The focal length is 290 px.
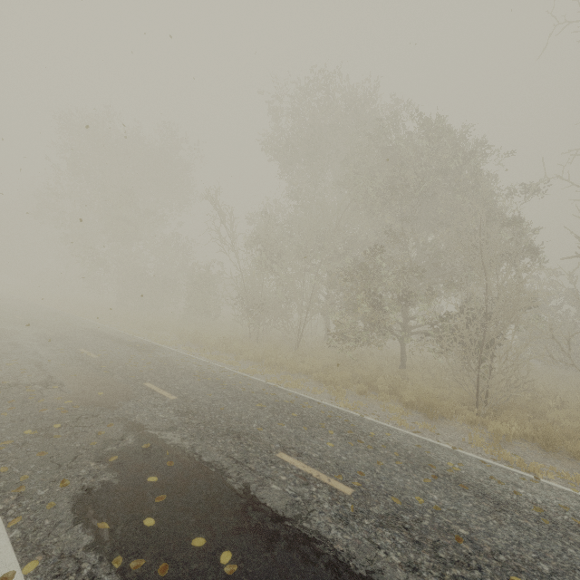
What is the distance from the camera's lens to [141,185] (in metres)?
31.1

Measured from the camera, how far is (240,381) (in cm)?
1001

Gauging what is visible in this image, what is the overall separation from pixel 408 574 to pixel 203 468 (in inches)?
125

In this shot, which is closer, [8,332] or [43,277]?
[8,332]

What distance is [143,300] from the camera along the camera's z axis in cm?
2912

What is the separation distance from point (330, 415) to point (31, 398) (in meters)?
7.21

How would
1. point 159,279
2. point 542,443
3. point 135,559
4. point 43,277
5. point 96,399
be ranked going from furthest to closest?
1. point 43,277
2. point 159,279
3. point 542,443
4. point 96,399
5. point 135,559

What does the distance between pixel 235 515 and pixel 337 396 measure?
22.2 feet

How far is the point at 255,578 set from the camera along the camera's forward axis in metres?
3.08

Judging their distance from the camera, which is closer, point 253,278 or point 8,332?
point 8,332

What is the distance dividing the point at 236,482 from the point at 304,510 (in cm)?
114

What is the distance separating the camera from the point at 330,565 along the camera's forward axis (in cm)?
331

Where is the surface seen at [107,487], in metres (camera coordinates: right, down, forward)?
(-2.63, 2.84, 4.18)

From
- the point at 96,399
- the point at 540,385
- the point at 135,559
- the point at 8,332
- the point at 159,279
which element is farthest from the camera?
the point at 159,279

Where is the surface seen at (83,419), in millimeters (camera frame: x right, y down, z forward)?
(-4280, 2681, 6020)

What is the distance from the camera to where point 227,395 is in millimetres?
8305

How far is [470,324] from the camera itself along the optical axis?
467 inches

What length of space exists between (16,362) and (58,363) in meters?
1.08

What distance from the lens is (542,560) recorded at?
373 centimetres

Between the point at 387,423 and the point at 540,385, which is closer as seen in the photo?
the point at 387,423

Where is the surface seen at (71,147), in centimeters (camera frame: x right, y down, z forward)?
(-1907, -1244, 2527)

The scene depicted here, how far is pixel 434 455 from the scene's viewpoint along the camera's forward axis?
6.34m

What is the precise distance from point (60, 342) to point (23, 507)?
34.4 ft
